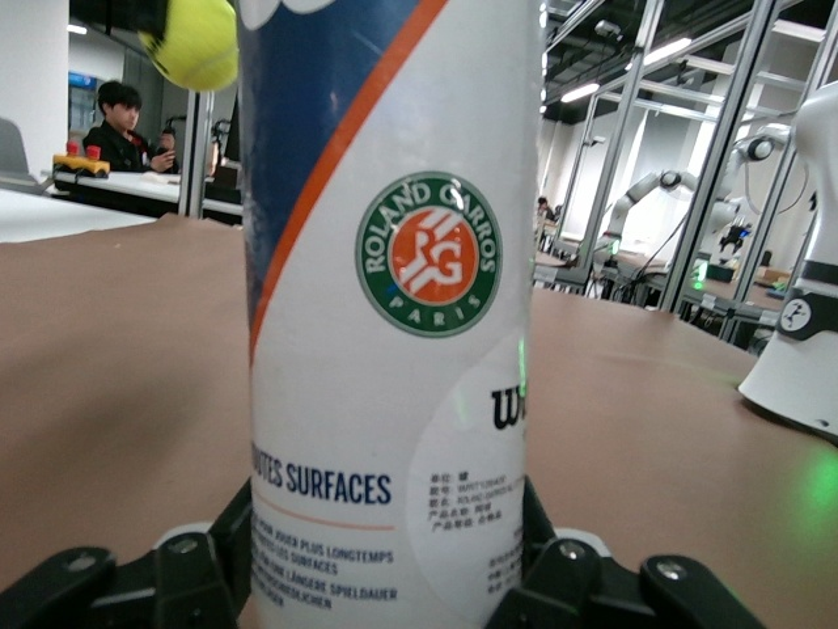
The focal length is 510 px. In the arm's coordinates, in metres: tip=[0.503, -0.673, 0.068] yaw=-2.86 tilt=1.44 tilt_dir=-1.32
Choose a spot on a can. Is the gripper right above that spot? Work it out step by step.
Can: at (388, 110)
Spot straight below the gripper: below the picture
Offset right in the picture ≈ -0.018 m
Offset up in the picture ≈ -0.048 m (measured in the arm's xy plane; from this camera angle, the point appears above the landing spot)
Picture right, in the arm's axes = (cos(yaw), sin(yaw)) = (cos(-2.86), sin(-2.86)) = (-0.961, -0.278)
Picture up, in the arm's axes = (-sin(yaw), cos(yaw)) = (0.278, -0.961)
Move = offset right × picture right + offset up × picture up = -0.018 × (-0.961, -0.278) + (-0.048) × (0.278, -0.961) = (0.004, 0.051) m
Goal = tip + move = (0.503, -0.673) + (0.004, 0.051) = (0.507, -0.622) m
Distance to move = √(0.004² + 0.051²) = 0.051 m
Lined up (within 0.02 m)? 0.051 ≥ 0.02, so no
